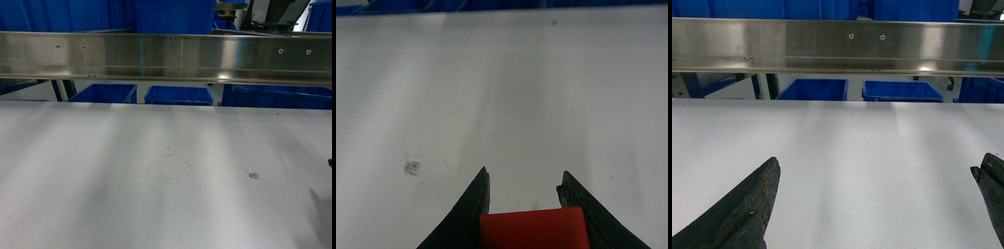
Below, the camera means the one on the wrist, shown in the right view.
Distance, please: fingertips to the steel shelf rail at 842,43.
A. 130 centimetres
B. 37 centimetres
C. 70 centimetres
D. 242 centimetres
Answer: B
